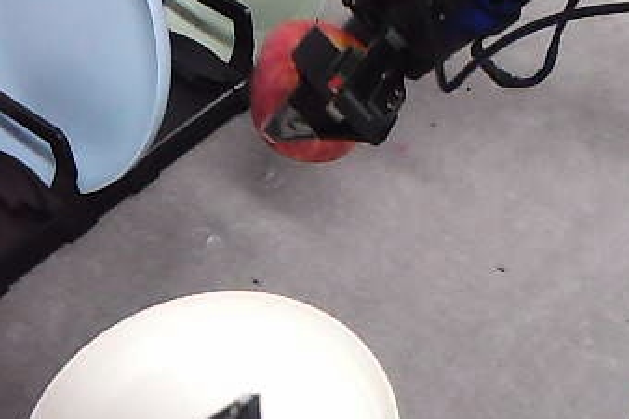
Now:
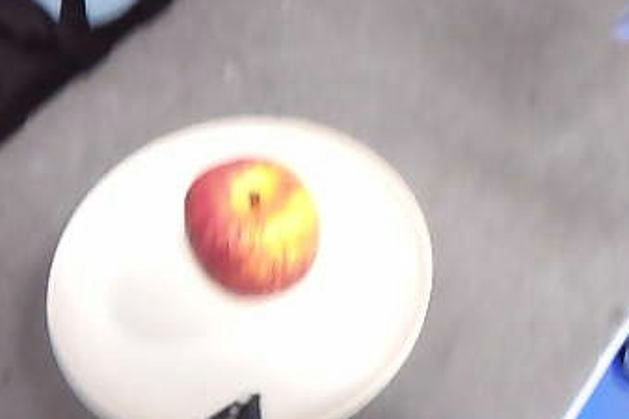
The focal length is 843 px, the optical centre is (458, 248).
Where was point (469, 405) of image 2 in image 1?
out of view
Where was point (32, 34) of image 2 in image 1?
[23, 202]
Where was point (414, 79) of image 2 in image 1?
[389, 248]
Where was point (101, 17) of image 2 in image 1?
[92, 186]
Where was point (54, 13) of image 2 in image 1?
[47, 183]
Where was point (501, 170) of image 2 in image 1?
[471, 338]
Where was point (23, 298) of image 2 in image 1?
out of view
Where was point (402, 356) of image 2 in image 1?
out of view
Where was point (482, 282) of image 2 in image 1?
out of view
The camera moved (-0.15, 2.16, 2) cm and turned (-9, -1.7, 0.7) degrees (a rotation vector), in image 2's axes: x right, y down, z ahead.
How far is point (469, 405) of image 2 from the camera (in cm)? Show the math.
Match in image 1: out of view, so can't triangulate
Depth by eye ≈ 45.3 cm
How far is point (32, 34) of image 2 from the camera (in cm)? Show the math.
Match in image 1: (23, 202)
Lens distortion: small
With the camera's turn undone = (23, 202) rotated by (9, 1.7, -0.7) degrees = (44, 74)
Shift in y = 74 − 34 = 40 px
Pixels from centre = 74 − 248 = -174 px
Depth = (focal length × move down − pixels from centre × move ahead) / shift = (843 × 2.16 − (-174) × 2) / 40 = (1820.88 − (-348)) / 40 = 2168.88 / 40 = 54.2 cm
